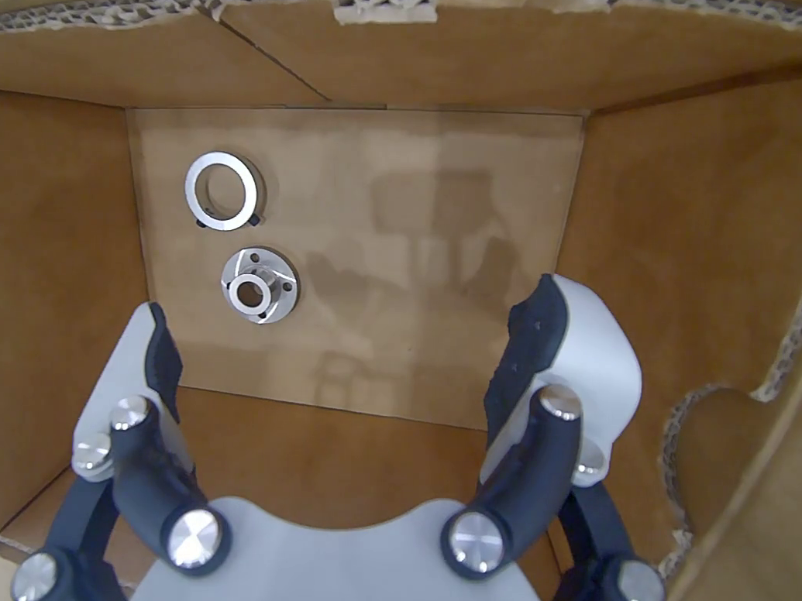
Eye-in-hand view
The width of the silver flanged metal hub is 56 millimetres.
